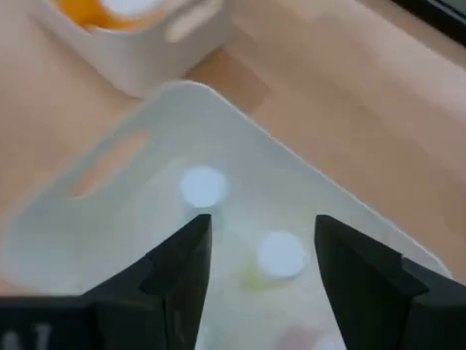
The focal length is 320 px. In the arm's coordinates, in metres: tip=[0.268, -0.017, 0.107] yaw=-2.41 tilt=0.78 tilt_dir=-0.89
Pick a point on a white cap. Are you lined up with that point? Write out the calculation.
White cap: pixel (282, 254)
Where the gripper would land if lowered vertically: (246, 270)
Offset right in the image ≈ 0.024 m
Offset up in the image ≈ 0.011 m
Image right, in the arm's axes = (cos(yaw), sin(yaw)) = (cos(-2.41), sin(-2.41)) = (-0.744, -0.668)
Image up, in the arm's axes = (-sin(yaw), cos(yaw)) = (0.668, -0.744)
Move = offset right × image right + offset up × image up = 0.024 × (-0.744, -0.668) + 0.011 × (0.668, -0.744) = (-0.011, -0.024) m
New position = tip + move = (0.268, -0.017) + (-0.011, -0.024) = (0.257, -0.041) m
Distance to move = √((-0.011)² + (-0.024)²) = 0.026 m
Lined up (within 0.02 m)? 0.026 ≥ 0.02, so no
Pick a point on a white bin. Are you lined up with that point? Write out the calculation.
White bin: pixel (142, 57)
Where the gripper would land if lowered vertically: (246, 270)
Offset right in the image ≈ -0.077 m
Offset up in the image ≈ 0.142 m
Image right, in the arm's axes = (cos(yaw), sin(yaw)) = (cos(-2.41), sin(-2.41)) = (-0.744, -0.668)
Image up, in the arm's axes = (-sin(yaw), cos(yaw)) = (0.668, -0.744)
Move = offset right × image right + offset up × image up = -0.077 × (-0.744, -0.668) + 0.142 × (0.668, -0.744) = (0.152, -0.054) m
New position = tip + move = (0.268, -0.017) + (0.152, -0.054) = (0.420, -0.071) m
Distance to move = √(0.152² + (-0.054)²) = 0.161 m
Lined up (within 0.02 m)? 0.161 ≥ 0.02, so no
